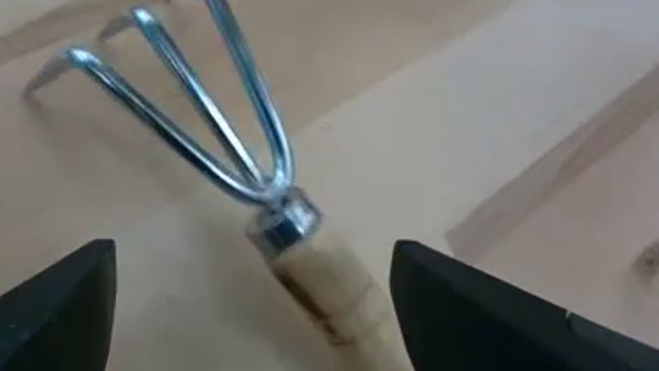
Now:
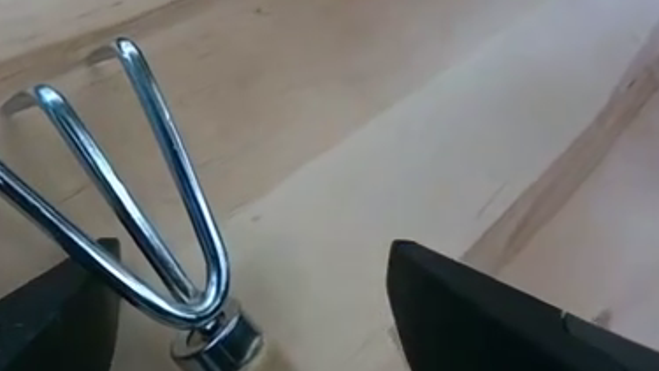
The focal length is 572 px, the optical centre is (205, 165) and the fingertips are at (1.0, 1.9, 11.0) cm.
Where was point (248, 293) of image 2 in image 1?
[313, 187]
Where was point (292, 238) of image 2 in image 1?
[356, 148]
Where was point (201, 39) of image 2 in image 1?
out of view
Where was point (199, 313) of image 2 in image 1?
[269, 197]
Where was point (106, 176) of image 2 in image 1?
[193, 86]
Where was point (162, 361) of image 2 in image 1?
[239, 238]
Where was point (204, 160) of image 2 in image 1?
[279, 82]
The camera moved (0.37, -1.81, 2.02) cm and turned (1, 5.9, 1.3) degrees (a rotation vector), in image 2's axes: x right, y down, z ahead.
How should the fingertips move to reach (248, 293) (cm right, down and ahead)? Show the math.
Same point in image 1: (313, 187)
Lens distortion: small
Corrected for the turn = (313, 187) rotated by (-1, -5.9, -1.3) degrees = (254, 195)
Parallax in y = 195 - 293 = -98 px
Pixels from centre = 195 - 165 = 30 px
Depth = (focal length * move down - pixels from centre * move ahead) / parallax = (572 * (-1.81) - 30 * 2.02) / (-98) = (-1035.32 - 60.6) / (-98) = -1095.92 / (-98) = 11.2 cm
Right of the camera = (x - centre x) * depth / focal length = (248 - 205) * 11.2 / 572 = 0.8 cm
Down from the camera = (y - centre y) * depth / focal length = (293 - 165) * 11.2 / 572 = 2.5 cm
From the fingertips = (right, down, depth) - fingertips = (0.8, 2.5, 11.2) - (1.0, 1.9, 11.0) = (-0.2, 0.6, 0.2) cm
Would closing now pinch that exact spot? yes
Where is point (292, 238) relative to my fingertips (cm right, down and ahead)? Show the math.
Same point in image 1: (356, 148)
Lens distortion: small
Corrected for the turn = (356, 148) rotated by (-1, -5.9, -1.3) degrees = (294, 156)
Parallax in y = 156 - 238 = -82 px
Pixels from centre = 156 - 165 = -9 px
Depth = (focal length * move down - pixels from centre * move ahead) / parallax = (572 * (-1.81) - (-9) * 2.02) / (-82) = (-1035.32 - (-18.18)) / (-82) = -1017.14 / (-82) = 12.4 cm
Right of the camera = (x - centre x) * depth / focal length = (292 - 205) * 12.4 / 572 = 1.9 cm
Down from the camera = (y - centre y) * depth / focal length = (238 - 165) * 12.4 / 572 = 1.6 cm
From the fingertips = (right, down, depth) - fingertips = (1.9, 1.6, 12.4) - (1.0, 1.9, 11.0) = (0.9, -0.3, 1.4) cm
Would closing now pinch that exact spot? maybe
